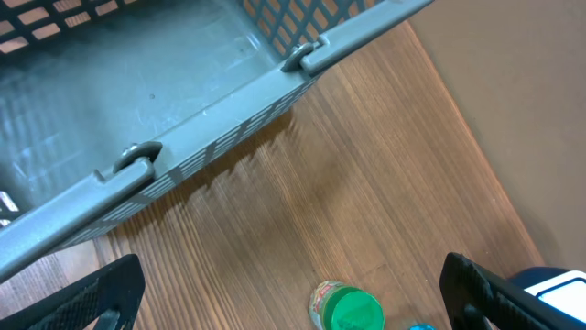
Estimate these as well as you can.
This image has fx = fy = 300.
pre-approach end effector alignment for the grey plastic basket at (169, 74) - Left 6.5 inches / up 0.3 inches
claw tip to the green lid at (357, 315) distance - 11.2 inches
the grey plastic basket at (169, 74) ahead of fingertips along the approach axis - 13.1 inches
